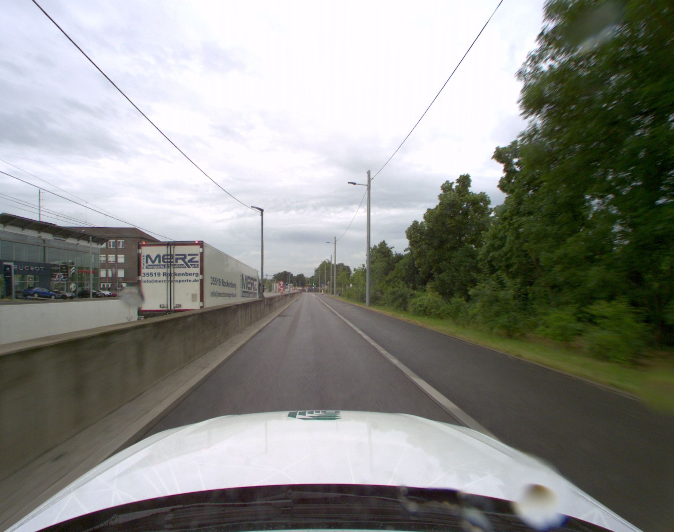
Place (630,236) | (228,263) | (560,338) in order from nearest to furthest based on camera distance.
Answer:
1. (560,338)
2. (630,236)
3. (228,263)

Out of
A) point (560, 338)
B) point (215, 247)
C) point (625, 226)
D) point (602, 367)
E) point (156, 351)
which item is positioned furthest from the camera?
point (215, 247)

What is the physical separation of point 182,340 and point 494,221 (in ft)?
62.3

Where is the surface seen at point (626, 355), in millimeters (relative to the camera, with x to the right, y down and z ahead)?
(6767, 2117, 8080)

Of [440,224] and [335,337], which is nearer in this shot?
[335,337]

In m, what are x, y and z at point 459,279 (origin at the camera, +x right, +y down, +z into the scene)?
(7.14, 0.86, 19.69)

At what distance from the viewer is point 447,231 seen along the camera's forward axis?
25.6 metres

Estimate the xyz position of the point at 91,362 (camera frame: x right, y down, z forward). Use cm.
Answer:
(-259, 100, 310)

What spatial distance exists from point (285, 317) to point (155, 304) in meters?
6.43

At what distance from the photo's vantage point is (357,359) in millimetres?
6787

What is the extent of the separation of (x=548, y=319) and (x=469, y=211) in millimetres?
18030

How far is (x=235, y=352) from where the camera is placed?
7337mm

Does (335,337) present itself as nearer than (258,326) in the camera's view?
Yes

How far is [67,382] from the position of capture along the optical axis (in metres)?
2.75

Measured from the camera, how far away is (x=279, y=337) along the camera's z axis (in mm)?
9517

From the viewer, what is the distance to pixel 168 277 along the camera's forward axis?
1139cm

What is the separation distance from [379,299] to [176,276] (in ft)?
65.3

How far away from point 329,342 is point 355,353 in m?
1.49

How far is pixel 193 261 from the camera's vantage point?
11.6 m

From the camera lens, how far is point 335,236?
5946cm

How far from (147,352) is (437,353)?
18.6 ft

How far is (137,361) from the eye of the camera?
13.1 ft

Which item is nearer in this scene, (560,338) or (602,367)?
(602,367)
